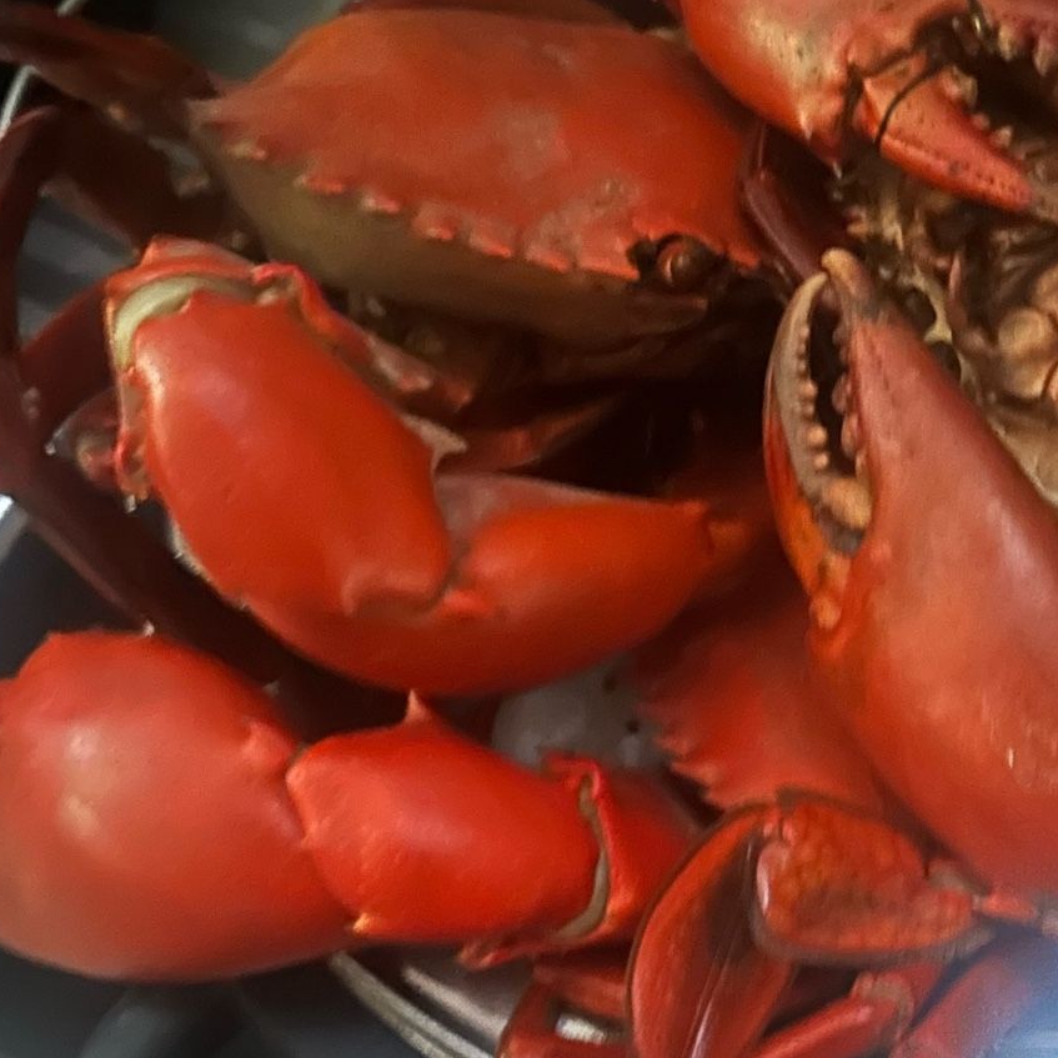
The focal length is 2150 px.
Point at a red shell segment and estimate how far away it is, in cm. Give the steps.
Pixel: (502, 134)
Edges: (202, 104), (737, 169)
Size in pixels = √((737 − 202)² + (169 − 104)²) = 539 px
Real size ≈ 10.7 cm
Distance from the camera = focal length × real size / size in pixels = 2150 × 10.7 / 539 = 42.7 cm
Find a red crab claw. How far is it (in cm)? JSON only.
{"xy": [267, 826], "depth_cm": 41.4}
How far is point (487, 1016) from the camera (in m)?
0.440
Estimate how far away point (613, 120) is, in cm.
43.4
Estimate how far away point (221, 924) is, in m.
0.417
